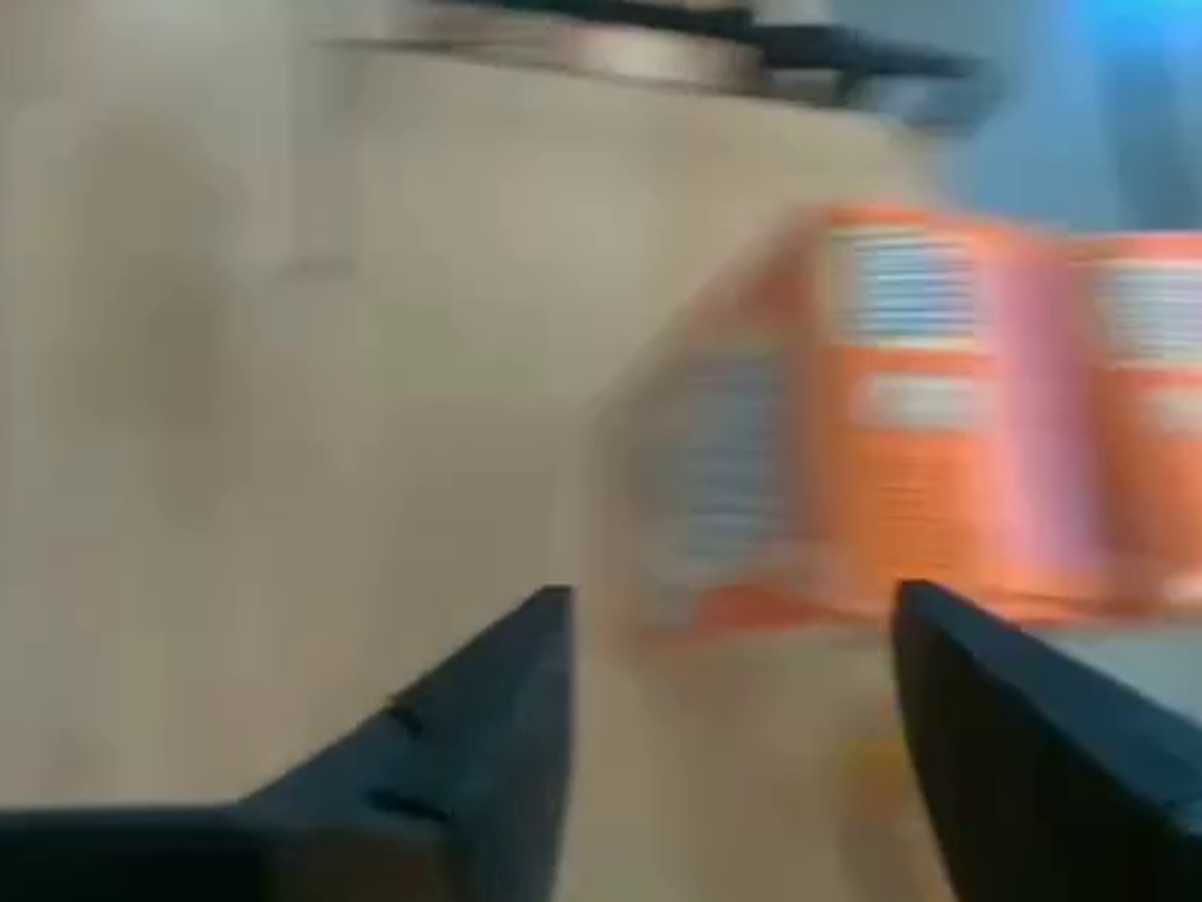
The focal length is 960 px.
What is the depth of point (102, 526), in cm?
35.1
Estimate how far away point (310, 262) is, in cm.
40.1
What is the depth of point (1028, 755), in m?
0.075
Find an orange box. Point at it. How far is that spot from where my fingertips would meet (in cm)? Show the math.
Where the fingertips would meet: pixel (750, 619), depth ≈ 10.9 cm
Orange box: pixel (856, 440), depth ≈ 16.4 cm
Forward = object depth − fingertip depth = 16.4 − 10.9 = 5.5 cm
Right of the fingertips ≈ 2.3 cm
Down from the fingertips ≈ -2.1 cm
Straight-line distance = √(forward² + right² + down²) = √(5.5² + 2.3² + (-2.1)²) = 6.3 cm
